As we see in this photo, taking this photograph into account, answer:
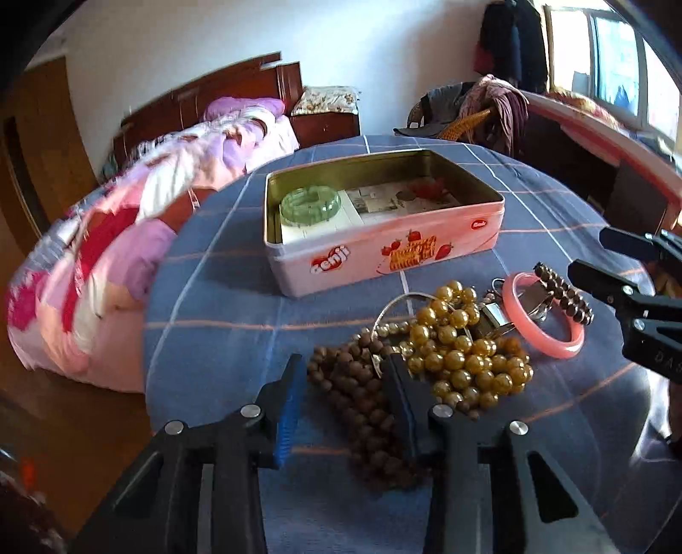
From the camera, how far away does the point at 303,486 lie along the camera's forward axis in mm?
96

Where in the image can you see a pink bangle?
[549, 341]

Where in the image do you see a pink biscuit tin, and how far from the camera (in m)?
(382, 255), 0.181 m

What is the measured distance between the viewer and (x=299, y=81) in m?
1.530

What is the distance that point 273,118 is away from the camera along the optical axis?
1.373 meters

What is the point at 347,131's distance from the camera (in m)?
1.741

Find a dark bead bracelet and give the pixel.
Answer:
(563,294)

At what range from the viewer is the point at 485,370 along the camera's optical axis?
4.81 inches

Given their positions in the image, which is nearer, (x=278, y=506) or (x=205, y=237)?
(x=278, y=506)

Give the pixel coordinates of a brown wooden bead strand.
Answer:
[353,392]

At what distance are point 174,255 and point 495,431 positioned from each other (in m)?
0.300

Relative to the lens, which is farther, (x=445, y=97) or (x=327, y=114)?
(x=327, y=114)

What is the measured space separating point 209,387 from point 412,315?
136 millimetres

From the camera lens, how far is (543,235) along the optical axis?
0.696 ft

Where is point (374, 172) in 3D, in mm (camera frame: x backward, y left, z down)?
(-283, -35, -142)

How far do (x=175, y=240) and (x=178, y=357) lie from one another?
0.573 feet

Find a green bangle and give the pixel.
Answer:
(310,204)

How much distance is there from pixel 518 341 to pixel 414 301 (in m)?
0.076

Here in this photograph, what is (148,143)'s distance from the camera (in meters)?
1.416

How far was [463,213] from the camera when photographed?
0.171 meters

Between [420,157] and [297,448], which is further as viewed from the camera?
[420,157]

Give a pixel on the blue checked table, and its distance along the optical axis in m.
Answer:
[212,298], 0.189 m

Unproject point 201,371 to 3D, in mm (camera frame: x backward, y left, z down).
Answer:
(-143, 89, 49)
